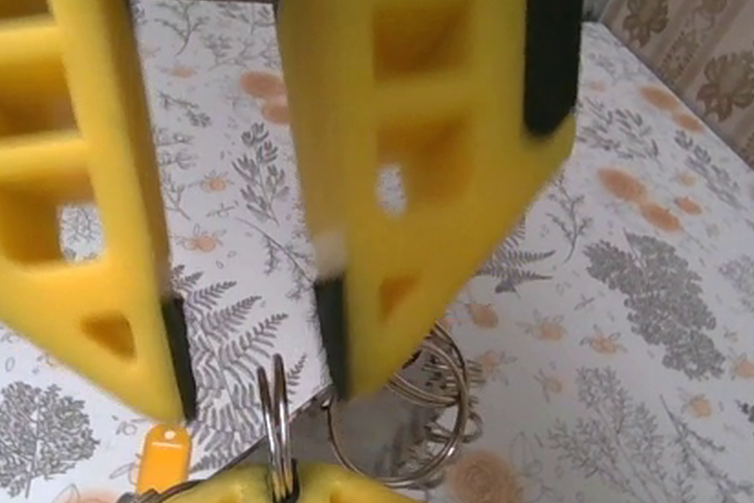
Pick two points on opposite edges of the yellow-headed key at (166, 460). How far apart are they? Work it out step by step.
Real size ≈ 2.4 cm
Edges: (140, 460), (189, 460)
Size in pixels = 189 − 140 = 49 px
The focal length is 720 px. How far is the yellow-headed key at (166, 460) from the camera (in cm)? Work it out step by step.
Depth = focal length × real size / size in pixels = 720 × 2.4 / 49 = 35.3 cm
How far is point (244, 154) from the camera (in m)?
0.53
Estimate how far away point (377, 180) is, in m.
0.07
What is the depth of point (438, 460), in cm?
36.7
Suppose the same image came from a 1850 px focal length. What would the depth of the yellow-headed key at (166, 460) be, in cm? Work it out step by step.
Depth = focal length × real size / size in pixels = 1850 × 2.4 / 49 = 90.6 cm
